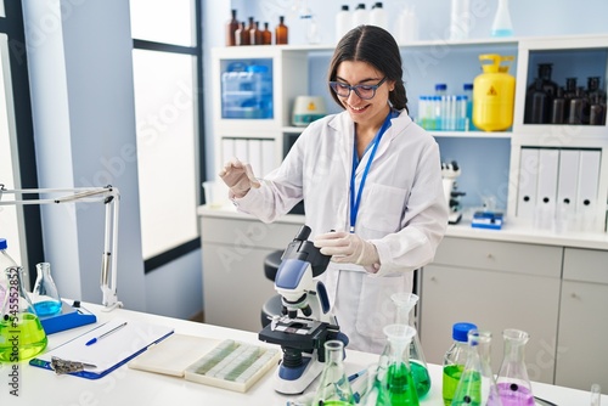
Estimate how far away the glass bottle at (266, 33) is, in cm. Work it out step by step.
Edges: (266, 22), (266, 44)
Real span ≈ 12.5 cm
Span in pixels = 44 − 22 = 22 px
Focal length ≈ 560 px
Distance = focal length × real span ÷ span in pixels = 560 × 12.5 ÷ 22 = 318.2 cm
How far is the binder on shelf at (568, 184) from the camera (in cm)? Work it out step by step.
Edges: (574, 149), (570, 210)
Real span ≈ 27.9 cm
Span in pixels = √((574 − 570)² + (210 − 149)²) = 61 px
Distance = focal length × real span ÷ span in pixels = 560 × 27.9 ÷ 61 = 256.1 cm
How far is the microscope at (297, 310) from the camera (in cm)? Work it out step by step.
Edges: (307, 226), (283, 394)
Real span ≈ 37.5 cm
Span in pixels = √((307 − 283)² + (394 − 226)²) = 170 px
Distance = focal length × real span ÷ span in pixels = 560 × 37.5 ÷ 170 = 123.5 cm
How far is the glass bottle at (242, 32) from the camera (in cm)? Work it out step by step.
Edges: (241, 21), (241, 45)
Real span ≈ 13.1 cm
Span in pixels = 45 − 21 = 24 px
Distance = focal length × real span ÷ span in pixels = 560 × 13.1 ÷ 24 = 305.7 cm
